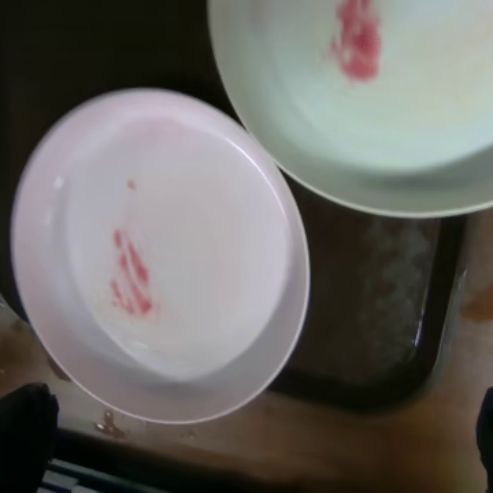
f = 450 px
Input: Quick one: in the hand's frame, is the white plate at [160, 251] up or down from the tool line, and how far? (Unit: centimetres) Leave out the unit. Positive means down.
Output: 4.7
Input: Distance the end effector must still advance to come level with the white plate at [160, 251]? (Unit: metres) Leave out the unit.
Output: 0.176
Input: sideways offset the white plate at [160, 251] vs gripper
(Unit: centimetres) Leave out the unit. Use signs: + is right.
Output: -6.5
